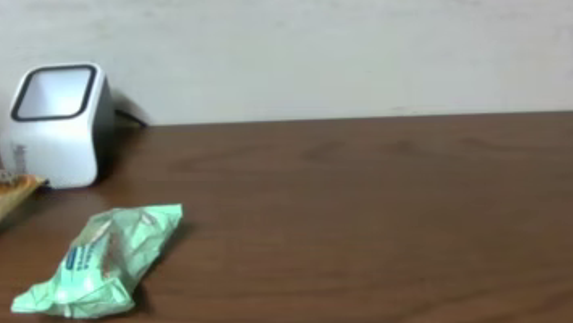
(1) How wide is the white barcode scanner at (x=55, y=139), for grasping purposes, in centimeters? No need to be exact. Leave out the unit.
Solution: 10
